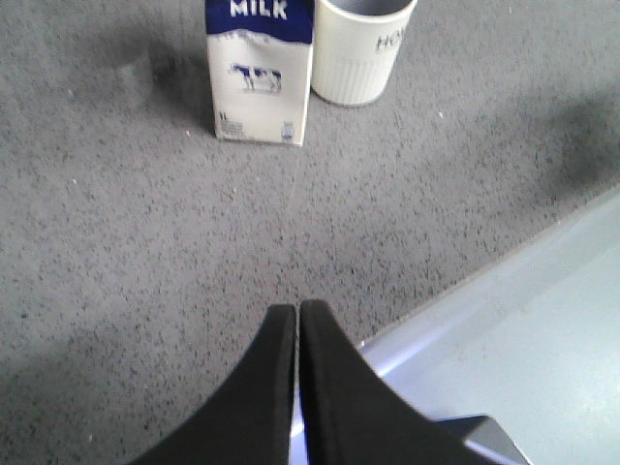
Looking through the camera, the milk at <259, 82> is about three hundred fifty millimetres away.
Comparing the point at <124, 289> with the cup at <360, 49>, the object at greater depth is the cup at <360, 49>.
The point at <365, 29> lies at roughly three hundred sixty-six millimetres from the camera.
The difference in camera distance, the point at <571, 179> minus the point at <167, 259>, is fifty-six millimetres.
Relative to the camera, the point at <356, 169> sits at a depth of three hundred ninety-six millimetres.
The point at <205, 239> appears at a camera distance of three hundred fifty-three millimetres.
